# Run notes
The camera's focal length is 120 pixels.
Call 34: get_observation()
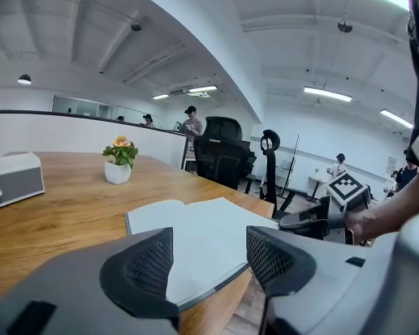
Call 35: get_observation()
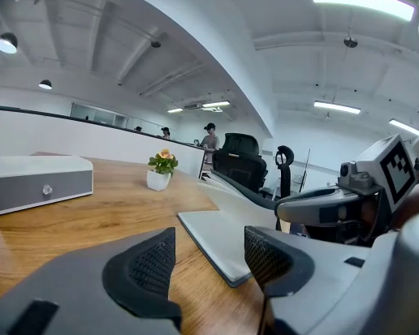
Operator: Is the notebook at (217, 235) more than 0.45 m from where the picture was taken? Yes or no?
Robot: No.
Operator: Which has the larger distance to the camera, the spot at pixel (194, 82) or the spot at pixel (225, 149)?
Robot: The spot at pixel (194, 82).
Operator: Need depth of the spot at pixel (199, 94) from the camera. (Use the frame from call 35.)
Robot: 4.55 m.
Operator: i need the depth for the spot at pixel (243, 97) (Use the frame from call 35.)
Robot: 2.12 m.
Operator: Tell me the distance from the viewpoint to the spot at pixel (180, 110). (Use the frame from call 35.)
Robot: 5.54 m.
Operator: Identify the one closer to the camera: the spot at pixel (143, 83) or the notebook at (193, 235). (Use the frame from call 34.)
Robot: The notebook at (193, 235).
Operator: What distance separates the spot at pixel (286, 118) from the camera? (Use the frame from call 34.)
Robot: 3.65 m.
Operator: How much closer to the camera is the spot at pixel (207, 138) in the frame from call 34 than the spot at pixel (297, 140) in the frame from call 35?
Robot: 2.66 m.
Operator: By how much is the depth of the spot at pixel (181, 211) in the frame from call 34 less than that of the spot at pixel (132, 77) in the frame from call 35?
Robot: 3.37 m.
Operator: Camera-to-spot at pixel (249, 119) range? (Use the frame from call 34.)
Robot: 4.26 m.
